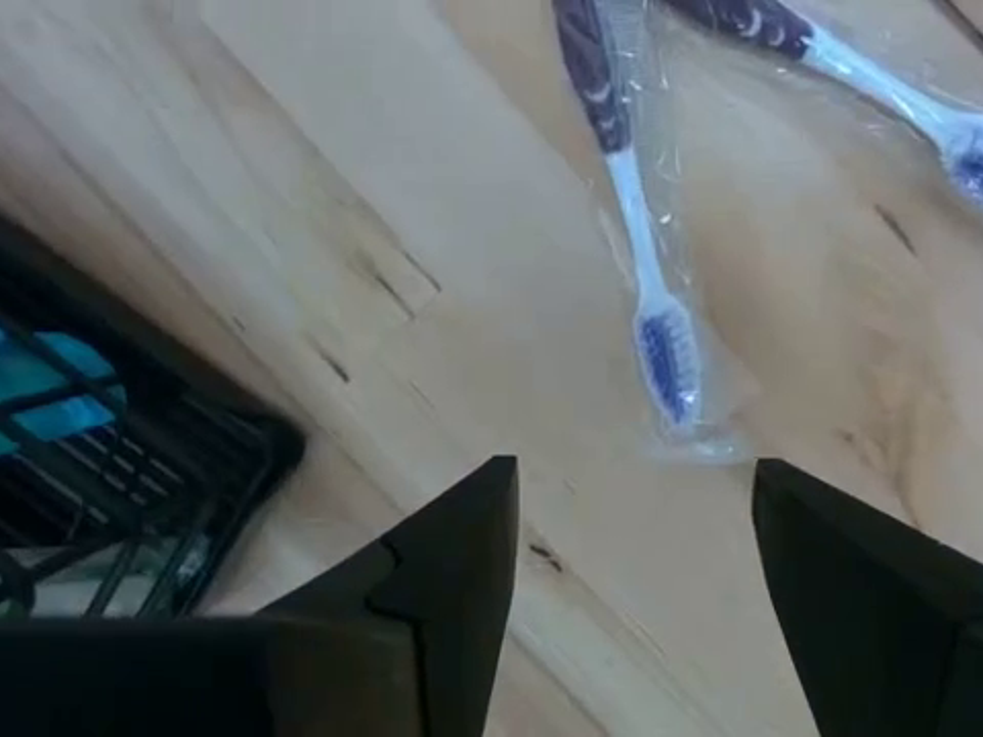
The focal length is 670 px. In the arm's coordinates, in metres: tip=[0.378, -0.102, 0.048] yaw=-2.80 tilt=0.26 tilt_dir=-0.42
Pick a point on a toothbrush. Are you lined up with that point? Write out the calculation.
Toothbrush: at (662, 320)
Where the gripper would land: (658, 408)
Gap right in the image ≈ 0.000 m
Gap up in the image ≈ 0.021 m
Image right, in the arm's axes = (cos(yaw), sin(yaw)) = (cos(-2.80), sin(-2.80)) = (-0.942, -0.335)
Image up, in the arm's axes = (-sin(yaw), cos(yaw)) = (0.335, -0.942)
Move = gap right * image right + gap up * image up = 0.000 * (-0.942, -0.335) + 0.021 * (0.335, -0.942) = (0.007, -0.020) m
New position = tip + move = (0.378, -0.102) + (0.007, -0.020) = (0.385, -0.122) m
Distance to move = sqrt(0.007^2 + (-0.020)^2) = 0.021 m
Lined up (within 0.02 m)? 0.021 >= 0.02, so no
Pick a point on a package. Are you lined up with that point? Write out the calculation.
Package: at (699, 396)
Where the gripper would land: (658, 408)
Gap right in the image ≈ 0.010 m
Gap up in the image ≈ 0.003 m
Image right, in the arm's axes = (cos(yaw), sin(yaw)) = (cos(-2.80), sin(-2.80)) = (-0.942, -0.335)
Image up, in the arm's axes = (-sin(yaw), cos(yaw)) = (0.335, -0.942)
Move = gap right * image right + gap up * image up = 0.010 * (-0.942, -0.335) + 0.003 * (0.335, -0.942) = (-0.008, -0.006) m
New position = tip + move = (0.378, -0.102) + (-0.008, -0.006) = (0.370, -0.108) m
Distance to move = sqrt((-0.008)^2 + (-0.006)^2) = 0.010 m
Lined up (within 0.02 m)? 0.010 < 0.02, so yes
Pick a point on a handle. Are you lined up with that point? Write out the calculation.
Handle: at (584, 44)
Where the gripper would land: (658, 408)
Gap right in the image ≈ -0.019 m
Gap up in the image ≈ 0.084 m
Image right, in the arm's axes = (cos(yaw), sin(yaw)) = (cos(-2.80), sin(-2.80)) = (-0.942, -0.335)
Image up, in the arm's axes = (-sin(yaw), cos(yaw)) = (0.335, -0.942)
Move = gap right * image right + gap up * image up = -0.019 * (-0.942, -0.335) + 0.084 * (0.335, -0.942) = (0.046, -0.073) m
New position = tip + move = (0.378, -0.102) + (0.046, -0.073) = (0.424, -0.175) m
Distance to move = sqrt(0.046^2 + (-0.073)^2) = 0.086 m
Lined up (within 0.02 m)? 0.086 >= 0.02, so no
